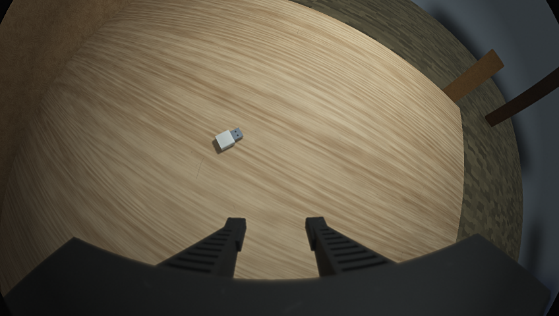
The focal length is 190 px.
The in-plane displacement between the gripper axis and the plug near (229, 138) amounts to 5 centimeters left and 3 centimeters up.
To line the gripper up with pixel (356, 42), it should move 16 centimeters right and 21 centimeters up.
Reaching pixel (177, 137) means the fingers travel 12 centimeters left, 4 centimeters up and 12 centimeters forward.
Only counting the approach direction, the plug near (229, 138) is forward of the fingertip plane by 12 centimeters.
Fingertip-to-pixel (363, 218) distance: 15 centimeters.
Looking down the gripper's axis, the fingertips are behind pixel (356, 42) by 26 centimeters.
